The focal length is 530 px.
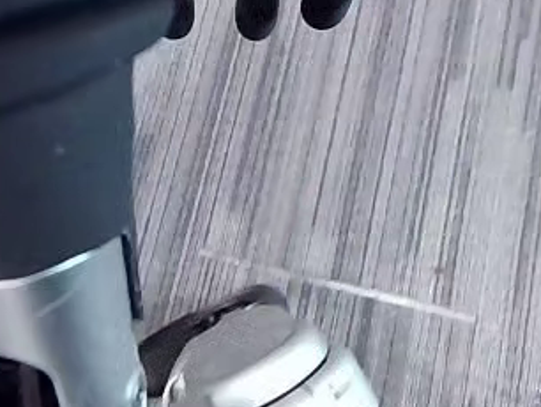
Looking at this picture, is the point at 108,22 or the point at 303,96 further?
the point at 303,96

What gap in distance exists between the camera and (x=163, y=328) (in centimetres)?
60.2

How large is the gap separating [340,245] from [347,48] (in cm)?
25.0

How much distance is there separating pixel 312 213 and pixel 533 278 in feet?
0.83

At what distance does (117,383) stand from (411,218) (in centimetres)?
61.4

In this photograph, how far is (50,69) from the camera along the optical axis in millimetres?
42

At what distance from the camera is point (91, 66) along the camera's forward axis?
4.5 cm

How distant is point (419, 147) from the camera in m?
0.67

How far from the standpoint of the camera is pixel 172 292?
24.24 inches

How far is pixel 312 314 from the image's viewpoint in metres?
0.63

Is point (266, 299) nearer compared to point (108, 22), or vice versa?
point (108, 22)

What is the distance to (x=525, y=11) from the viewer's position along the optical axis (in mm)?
719

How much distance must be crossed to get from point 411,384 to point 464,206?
0.694 ft

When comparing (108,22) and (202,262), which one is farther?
(202,262)

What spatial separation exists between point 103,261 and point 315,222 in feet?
1.94

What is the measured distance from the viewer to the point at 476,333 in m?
0.64

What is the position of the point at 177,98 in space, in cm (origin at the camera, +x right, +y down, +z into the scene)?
(-11.7, -13.5, 65.9)

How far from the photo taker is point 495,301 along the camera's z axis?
2.126ft

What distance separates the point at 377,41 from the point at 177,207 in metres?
0.33

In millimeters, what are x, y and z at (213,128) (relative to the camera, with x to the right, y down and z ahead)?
(-71, -95, 656)

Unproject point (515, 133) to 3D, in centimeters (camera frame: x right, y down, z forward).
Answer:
(28.9, -8.6, 68.5)
